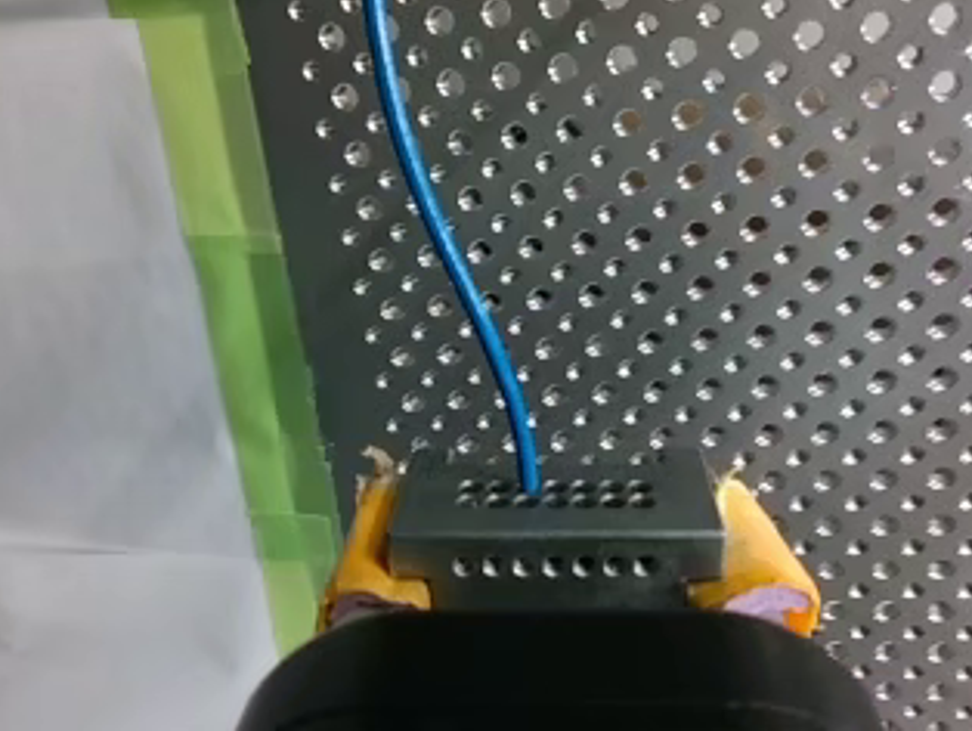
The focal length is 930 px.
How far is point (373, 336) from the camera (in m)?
0.37
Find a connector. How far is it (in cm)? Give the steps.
Position in the image: (555, 525)
Edges: (391, 529), (722, 529)
Span in pixels = 722 - 391 = 331 px
Actual span ~ 4.2 cm
Distance = focal length * actual span / span in pixels = 930 * 4.2 / 331 = 11.8 cm
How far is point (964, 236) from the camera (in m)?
0.31
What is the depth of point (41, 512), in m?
0.47
